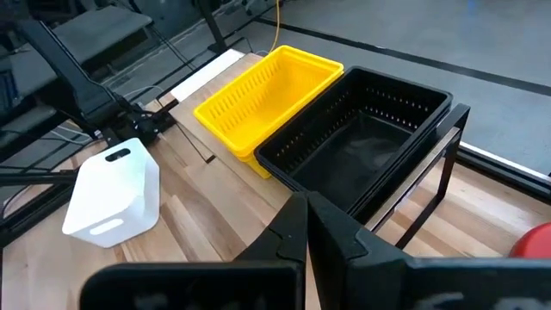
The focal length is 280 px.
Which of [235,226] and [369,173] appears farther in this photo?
[235,226]

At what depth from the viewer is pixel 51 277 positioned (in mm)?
521

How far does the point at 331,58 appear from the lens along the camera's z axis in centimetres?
225.6

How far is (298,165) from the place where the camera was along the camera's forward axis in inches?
11.84

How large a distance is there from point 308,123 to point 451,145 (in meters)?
0.159

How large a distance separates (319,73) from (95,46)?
0.915 meters

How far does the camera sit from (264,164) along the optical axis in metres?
0.261

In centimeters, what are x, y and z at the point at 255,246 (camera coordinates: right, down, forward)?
(-0.6, 2.0, 6.4)

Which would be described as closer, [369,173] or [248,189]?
[369,173]

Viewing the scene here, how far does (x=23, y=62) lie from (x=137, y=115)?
687 millimetres

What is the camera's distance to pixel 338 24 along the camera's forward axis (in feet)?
8.483

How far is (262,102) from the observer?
1.242 ft

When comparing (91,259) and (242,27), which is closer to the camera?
(91,259)

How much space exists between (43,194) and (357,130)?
2.552 feet

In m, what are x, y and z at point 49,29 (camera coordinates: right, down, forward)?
(-0.473, -0.259, 0.559)

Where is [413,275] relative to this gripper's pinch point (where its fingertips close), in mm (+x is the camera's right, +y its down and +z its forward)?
(6, -3, -73)

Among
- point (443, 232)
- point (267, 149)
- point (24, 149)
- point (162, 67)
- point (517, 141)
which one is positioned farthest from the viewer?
point (162, 67)

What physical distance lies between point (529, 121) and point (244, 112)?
1672 millimetres

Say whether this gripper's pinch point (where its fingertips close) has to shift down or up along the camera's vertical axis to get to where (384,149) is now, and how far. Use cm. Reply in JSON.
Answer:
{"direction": "up", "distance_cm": 2.6}

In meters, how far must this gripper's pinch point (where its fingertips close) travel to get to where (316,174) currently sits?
0.184

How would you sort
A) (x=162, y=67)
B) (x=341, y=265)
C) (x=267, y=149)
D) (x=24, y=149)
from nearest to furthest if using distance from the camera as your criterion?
(x=341, y=265) < (x=267, y=149) < (x=24, y=149) < (x=162, y=67)

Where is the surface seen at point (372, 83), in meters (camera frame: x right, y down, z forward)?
(0.097, -0.079, 0.299)

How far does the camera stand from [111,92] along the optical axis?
0.630 m

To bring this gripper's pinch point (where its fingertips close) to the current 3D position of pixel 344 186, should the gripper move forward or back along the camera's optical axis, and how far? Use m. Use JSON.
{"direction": "forward", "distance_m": 0.163}

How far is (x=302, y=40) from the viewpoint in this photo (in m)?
2.584

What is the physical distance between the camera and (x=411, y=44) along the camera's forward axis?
2088 millimetres

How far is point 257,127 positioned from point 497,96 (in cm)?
174.5
